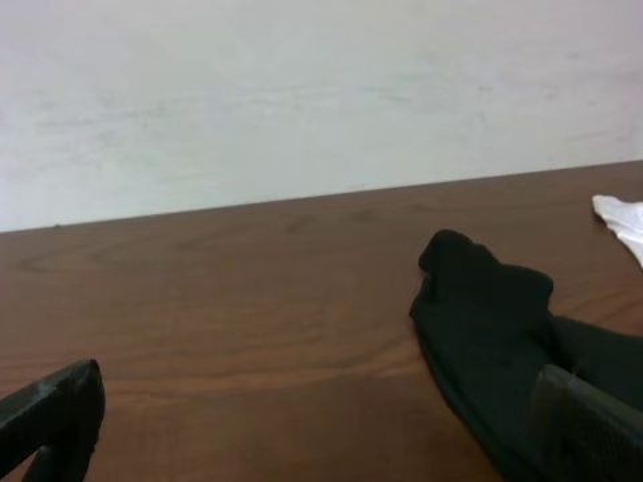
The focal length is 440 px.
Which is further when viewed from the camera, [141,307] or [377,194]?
[377,194]

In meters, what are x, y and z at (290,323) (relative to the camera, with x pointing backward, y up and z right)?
(-0.387, -0.073, -0.028)

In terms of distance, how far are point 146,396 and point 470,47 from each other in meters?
0.533

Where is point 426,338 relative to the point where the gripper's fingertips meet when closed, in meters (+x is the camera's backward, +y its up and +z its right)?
(-0.221, -0.036, 0.077)

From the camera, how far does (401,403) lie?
302mm

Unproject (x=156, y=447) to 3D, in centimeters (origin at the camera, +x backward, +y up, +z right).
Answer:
(-28.6, -13.7, -11.0)

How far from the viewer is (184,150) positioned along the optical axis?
22.68 inches

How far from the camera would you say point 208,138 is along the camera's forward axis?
57.1 centimetres

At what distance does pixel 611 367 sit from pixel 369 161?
0.412 metres

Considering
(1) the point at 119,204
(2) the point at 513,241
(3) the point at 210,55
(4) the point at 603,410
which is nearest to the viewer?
(4) the point at 603,410

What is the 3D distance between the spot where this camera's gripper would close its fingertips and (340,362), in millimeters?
254

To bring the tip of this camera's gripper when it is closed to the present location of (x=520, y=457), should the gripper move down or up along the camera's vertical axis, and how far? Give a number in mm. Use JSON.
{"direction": "down", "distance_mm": 90}

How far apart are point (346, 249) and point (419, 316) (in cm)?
17.9

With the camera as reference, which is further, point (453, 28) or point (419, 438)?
point (453, 28)

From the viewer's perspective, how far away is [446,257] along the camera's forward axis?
1.240ft

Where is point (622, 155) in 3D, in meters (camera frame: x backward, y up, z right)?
(-0.644, 0.126, 0.447)

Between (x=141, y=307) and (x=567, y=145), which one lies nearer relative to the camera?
(x=141, y=307)

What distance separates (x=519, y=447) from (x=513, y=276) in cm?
16.9

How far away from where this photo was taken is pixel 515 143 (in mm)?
617

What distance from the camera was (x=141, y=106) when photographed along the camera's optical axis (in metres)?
0.544

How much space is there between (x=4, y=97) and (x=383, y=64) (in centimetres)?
47.0

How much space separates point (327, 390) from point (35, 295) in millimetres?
343

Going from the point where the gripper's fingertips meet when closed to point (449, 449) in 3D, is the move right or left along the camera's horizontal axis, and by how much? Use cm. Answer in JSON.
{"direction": "right", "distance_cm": 8.1}

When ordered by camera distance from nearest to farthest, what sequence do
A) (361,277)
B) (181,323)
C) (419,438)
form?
(419,438)
(181,323)
(361,277)

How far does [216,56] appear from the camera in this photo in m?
0.524

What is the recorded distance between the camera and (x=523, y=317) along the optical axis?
0.335 metres

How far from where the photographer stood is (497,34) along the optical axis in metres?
0.544
